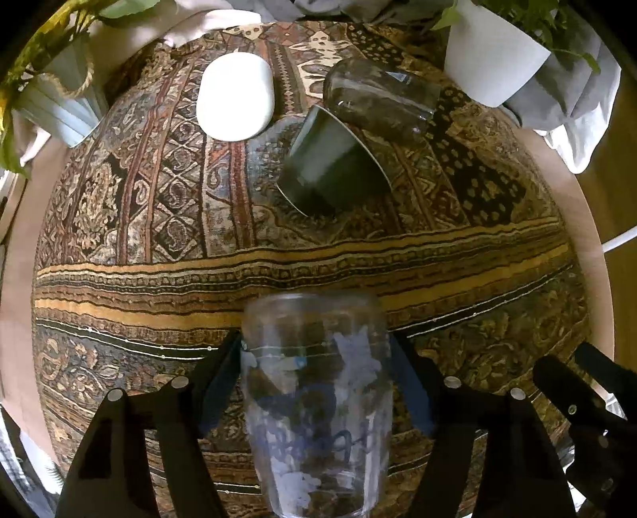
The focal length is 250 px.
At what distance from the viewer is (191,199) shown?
16.2 centimetres

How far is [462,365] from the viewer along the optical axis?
0.154 metres

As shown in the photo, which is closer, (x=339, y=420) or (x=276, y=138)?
(x=339, y=420)

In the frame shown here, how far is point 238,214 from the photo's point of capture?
163mm

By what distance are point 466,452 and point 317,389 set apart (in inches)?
2.24

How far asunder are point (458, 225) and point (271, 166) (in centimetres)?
16.1

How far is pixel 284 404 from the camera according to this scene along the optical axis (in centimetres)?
8.2

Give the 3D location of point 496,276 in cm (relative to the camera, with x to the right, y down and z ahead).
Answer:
(15.4, 0.9, 17.6)

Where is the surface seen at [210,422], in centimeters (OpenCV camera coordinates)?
(-3.9, 5.4, 6.5)

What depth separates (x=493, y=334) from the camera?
0.535 ft

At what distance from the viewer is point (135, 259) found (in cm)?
14.7

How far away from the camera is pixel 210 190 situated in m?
0.165

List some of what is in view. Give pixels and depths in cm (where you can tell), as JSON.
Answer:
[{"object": "sunflower vase", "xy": [59, 103]}, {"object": "patterned cloth", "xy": [438, 255], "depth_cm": 17.4}, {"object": "glass jar", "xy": [378, 99]}, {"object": "white plant pot", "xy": [489, 59]}, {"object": "white cup", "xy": [235, 95]}, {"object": "dark cup", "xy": [330, 167]}]

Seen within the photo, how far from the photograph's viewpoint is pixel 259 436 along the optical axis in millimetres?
83

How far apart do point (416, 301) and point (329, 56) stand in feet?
1.002

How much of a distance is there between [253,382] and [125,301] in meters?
0.130

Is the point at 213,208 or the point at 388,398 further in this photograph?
the point at 213,208
